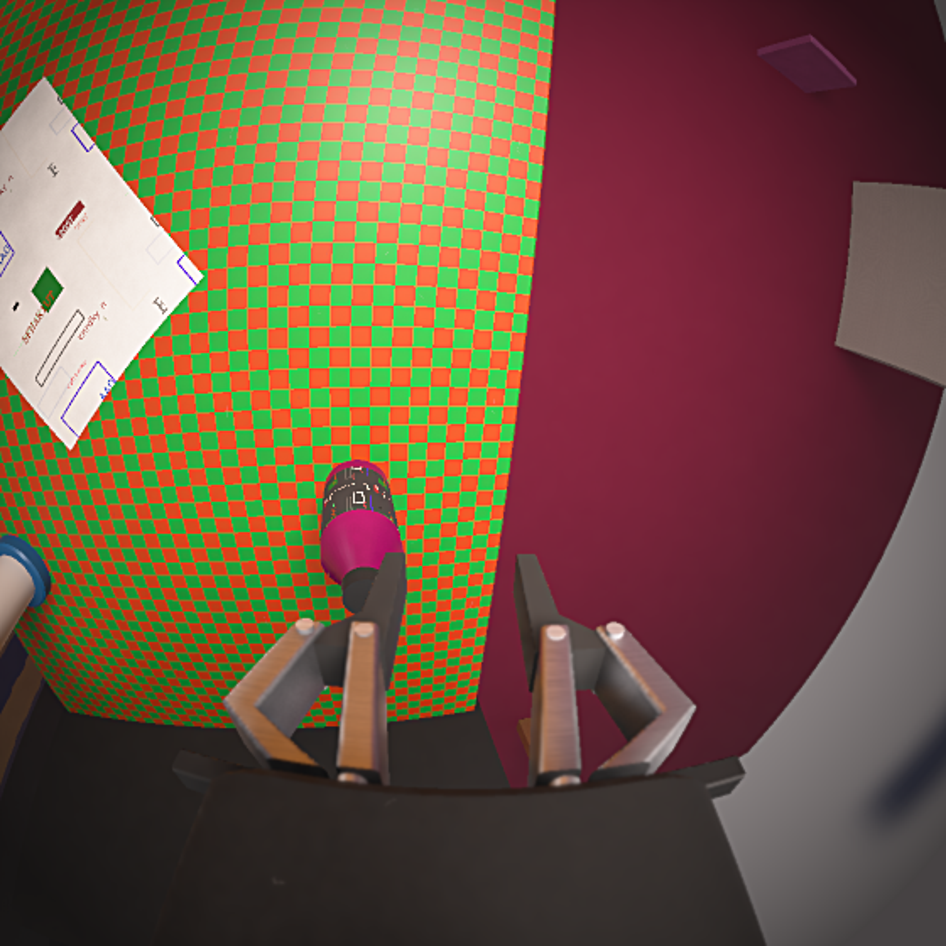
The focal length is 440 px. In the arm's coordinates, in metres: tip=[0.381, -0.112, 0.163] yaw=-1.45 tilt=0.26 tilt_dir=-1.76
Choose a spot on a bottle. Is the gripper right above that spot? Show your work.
Bottle: pixel (357, 529)
Where the gripper would land: (389, 388)
Offset right in the picture ≈ -0.035 m
Offset up in the picture ≈ -0.065 m
Picture right, in the arm's axes = (cos(yaw), sin(yaw)) = (cos(-1.45), sin(-1.45)) = (0.121, -0.993)
Picture up, in the arm's axes = (-sin(yaw), cos(yaw)) = (0.993, 0.121)
Move = offset right * picture right + offset up * picture up = -0.035 * (0.121, -0.993) + (-0.065) * (0.993, 0.121) = (-0.069, 0.027) m
Target = tip + move = (0.381, -0.112) + (-0.069, 0.027) = (0.312, -0.085) m
Length of the move = sqrt((-0.069)^2 + 0.027^2) = 0.074 m
Lined up (within 0.02 m)? 0.074 >= 0.02, so no
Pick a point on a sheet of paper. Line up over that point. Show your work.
Sheet of paper: pixel (75, 266)
Where the gripper would land: (389, 388)
Offset right in the picture ≈ -0.272 m
Offset up in the picture ≈ 0.138 m
Picture right, in the arm's axes = (cos(yaw), sin(yaw)) = (cos(-1.45), sin(-1.45)) = (0.121, -0.993)
Picture up, in the arm's axes = (-sin(yaw), cos(yaw)) = (0.993, 0.121)
Move = offset right * picture right + offset up * picture up = -0.272 * (0.121, -0.993) + 0.138 * (0.993, 0.121) = (0.104, 0.287) m
Target = tip + move = (0.381, -0.112) + (0.104, 0.287) = (0.485, 0.175) m
Length of the move = sqrt(0.104^2 + 0.287^2) = 0.305 m
Lined up to begin with (within 0.02 m)? 0.305 >= 0.02, so no
